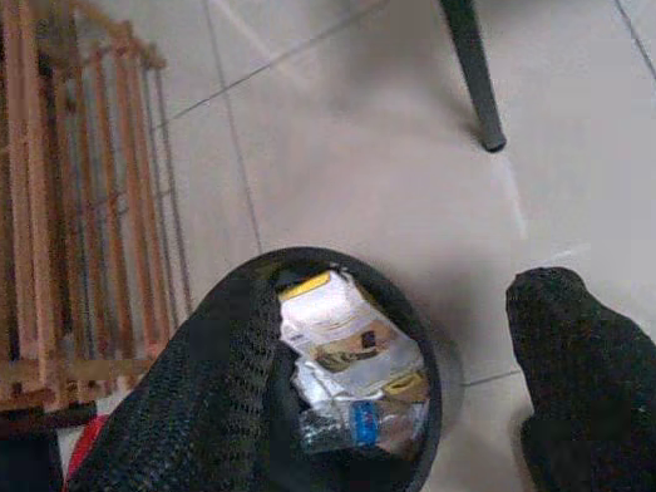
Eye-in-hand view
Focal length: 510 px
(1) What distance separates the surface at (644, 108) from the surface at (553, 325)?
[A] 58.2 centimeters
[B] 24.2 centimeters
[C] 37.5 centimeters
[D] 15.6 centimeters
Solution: A
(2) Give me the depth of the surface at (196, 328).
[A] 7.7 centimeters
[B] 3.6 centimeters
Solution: A
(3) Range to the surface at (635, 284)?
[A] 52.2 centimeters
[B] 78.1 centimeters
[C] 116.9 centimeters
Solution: A
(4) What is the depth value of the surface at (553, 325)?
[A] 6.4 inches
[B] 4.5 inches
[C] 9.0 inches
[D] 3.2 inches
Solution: D
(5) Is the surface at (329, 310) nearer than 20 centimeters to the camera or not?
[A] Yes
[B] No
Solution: B
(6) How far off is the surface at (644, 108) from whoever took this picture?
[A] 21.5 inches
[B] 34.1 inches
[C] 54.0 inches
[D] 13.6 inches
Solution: A
